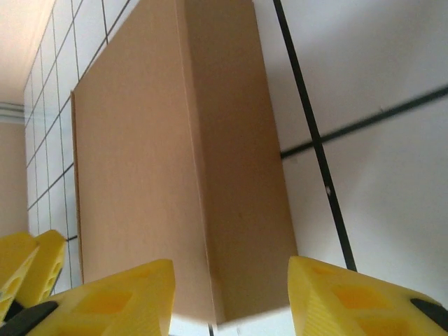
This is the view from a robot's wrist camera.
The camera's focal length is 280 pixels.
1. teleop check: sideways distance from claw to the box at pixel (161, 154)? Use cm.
For the box at pixel (161, 154): 3.0 cm left.
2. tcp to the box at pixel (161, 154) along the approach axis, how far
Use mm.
Looks like 46 mm.
